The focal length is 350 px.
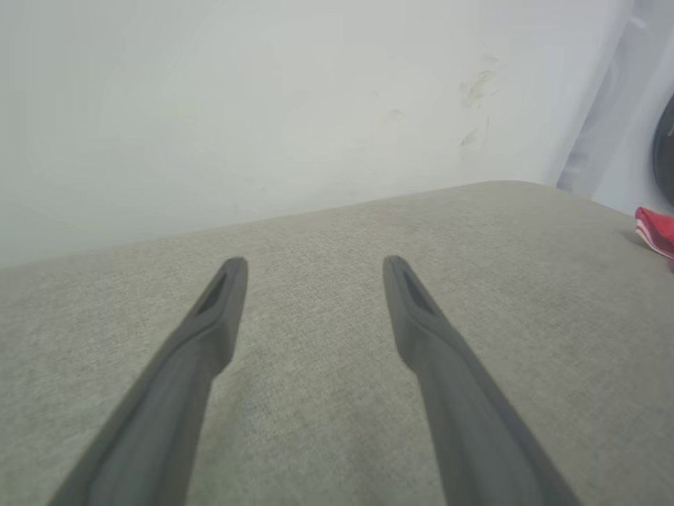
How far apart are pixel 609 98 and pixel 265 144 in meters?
0.951

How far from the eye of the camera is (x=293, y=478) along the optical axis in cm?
12.4

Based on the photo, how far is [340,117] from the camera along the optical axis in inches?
19.69

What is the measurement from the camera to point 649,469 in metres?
0.141

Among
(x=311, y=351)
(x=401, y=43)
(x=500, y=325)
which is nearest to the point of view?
(x=311, y=351)

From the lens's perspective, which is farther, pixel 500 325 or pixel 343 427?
pixel 500 325

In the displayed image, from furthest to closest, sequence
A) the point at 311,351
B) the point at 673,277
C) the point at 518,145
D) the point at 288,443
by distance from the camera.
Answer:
the point at 518,145 > the point at 673,277 > the point at 311,351 > the point at 288,443

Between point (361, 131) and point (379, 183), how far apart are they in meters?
0.104

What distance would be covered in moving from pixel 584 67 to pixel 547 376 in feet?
3.023

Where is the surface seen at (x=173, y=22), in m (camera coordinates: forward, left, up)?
(0.336, 0.169, 0.238)

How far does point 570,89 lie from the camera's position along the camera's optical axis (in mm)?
801

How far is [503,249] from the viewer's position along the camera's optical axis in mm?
293

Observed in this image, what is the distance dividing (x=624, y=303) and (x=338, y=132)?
1.310 feet

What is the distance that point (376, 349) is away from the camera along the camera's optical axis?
18.1cm

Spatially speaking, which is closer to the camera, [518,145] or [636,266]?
[636,266]

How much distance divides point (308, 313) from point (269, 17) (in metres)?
0.366

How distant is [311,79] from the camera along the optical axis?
1.472ft

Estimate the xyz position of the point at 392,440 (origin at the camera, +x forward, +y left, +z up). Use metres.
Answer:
(0.141, -0.022, -0.075)

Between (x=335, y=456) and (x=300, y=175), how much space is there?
1.397 ft

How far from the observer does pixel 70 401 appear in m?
0.139

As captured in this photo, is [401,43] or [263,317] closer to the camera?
[263,317]

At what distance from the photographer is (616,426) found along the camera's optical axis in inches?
6.17

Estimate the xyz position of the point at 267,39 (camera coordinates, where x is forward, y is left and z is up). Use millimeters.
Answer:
(396, 83, 254)
